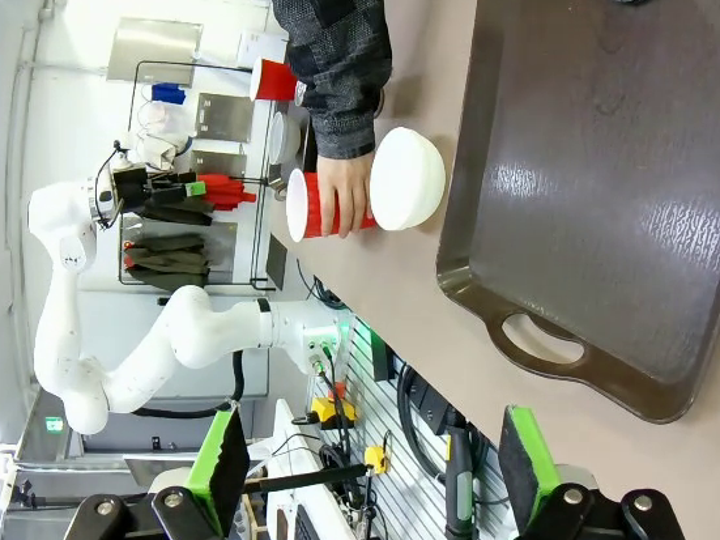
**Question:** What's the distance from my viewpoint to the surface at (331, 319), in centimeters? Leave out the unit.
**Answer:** 110.2

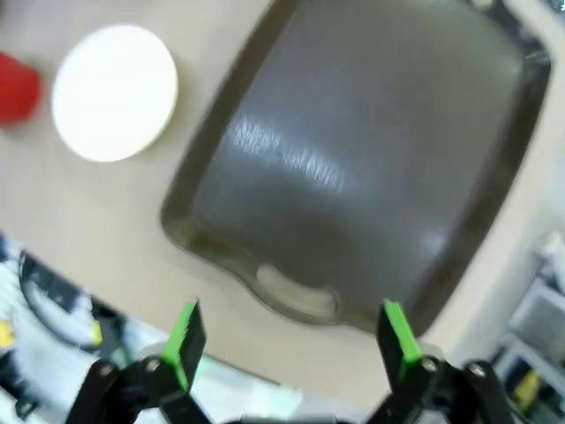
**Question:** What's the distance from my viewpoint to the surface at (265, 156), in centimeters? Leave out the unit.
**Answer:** 27.5

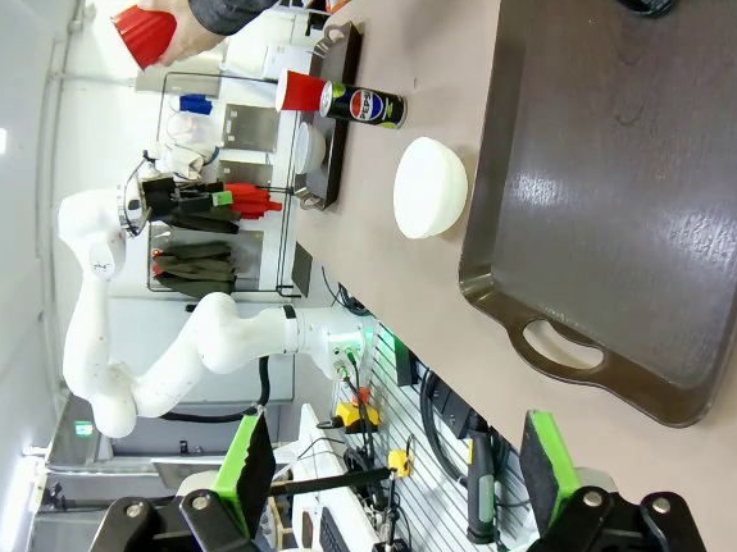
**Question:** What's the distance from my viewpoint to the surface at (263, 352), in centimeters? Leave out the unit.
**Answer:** 103.9

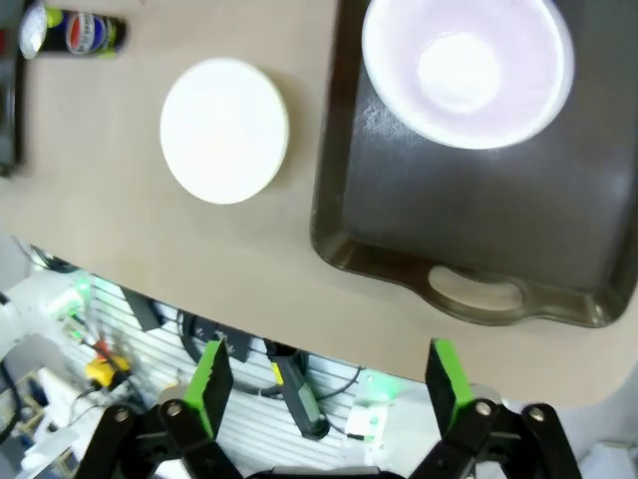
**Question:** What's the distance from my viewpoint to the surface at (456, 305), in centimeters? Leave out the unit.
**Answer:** 27.2

